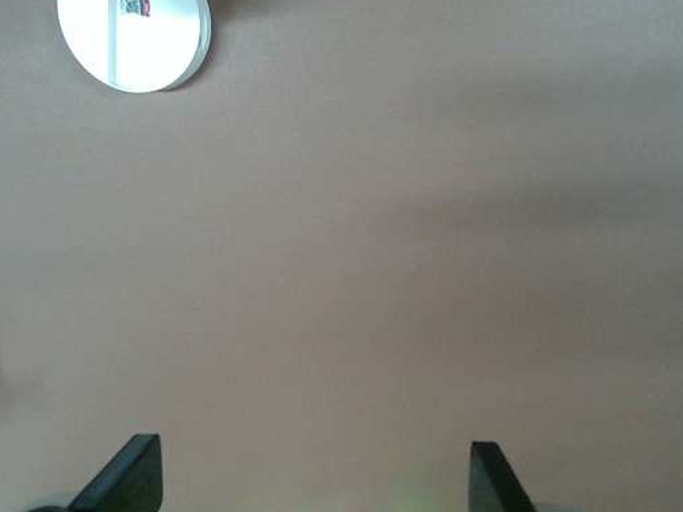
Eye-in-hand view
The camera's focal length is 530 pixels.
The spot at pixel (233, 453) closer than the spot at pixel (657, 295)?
no
